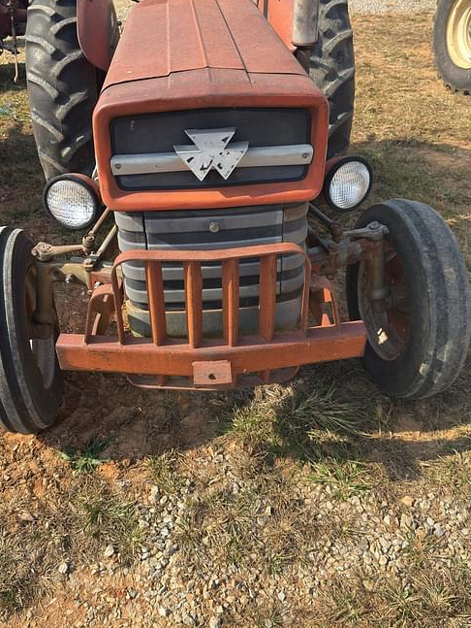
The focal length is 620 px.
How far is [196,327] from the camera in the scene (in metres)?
2.15

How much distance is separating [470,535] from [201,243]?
1431mm

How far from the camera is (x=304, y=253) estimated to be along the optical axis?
2100mm

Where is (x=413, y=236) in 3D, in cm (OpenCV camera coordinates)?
(72, -32, 254)

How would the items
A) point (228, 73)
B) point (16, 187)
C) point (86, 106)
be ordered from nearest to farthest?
1. point (228, 73)
2. point (86, 106)
3. point (16, 187)

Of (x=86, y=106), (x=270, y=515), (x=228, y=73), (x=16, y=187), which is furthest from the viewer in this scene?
(x=16, y=187)

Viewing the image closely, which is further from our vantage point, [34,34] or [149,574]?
[34,34]

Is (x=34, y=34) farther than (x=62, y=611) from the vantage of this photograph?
Yes

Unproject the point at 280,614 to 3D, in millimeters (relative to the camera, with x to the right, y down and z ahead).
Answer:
(143, 962, 2065)

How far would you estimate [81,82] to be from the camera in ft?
10.9

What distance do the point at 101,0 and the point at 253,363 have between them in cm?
228

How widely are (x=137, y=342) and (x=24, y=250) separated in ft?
2.06

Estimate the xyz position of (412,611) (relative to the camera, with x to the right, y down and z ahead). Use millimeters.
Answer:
(561, 941, 2064)

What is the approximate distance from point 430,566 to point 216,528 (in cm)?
75

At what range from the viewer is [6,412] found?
2.36 meters

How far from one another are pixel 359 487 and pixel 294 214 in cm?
109

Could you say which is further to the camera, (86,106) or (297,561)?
(86,106)

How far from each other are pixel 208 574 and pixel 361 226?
1.62 metres

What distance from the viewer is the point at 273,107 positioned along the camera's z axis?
1.98m

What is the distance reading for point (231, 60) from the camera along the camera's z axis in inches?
84.2

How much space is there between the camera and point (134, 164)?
1985mm

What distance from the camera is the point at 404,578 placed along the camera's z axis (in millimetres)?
2180

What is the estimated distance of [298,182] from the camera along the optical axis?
6.90ft
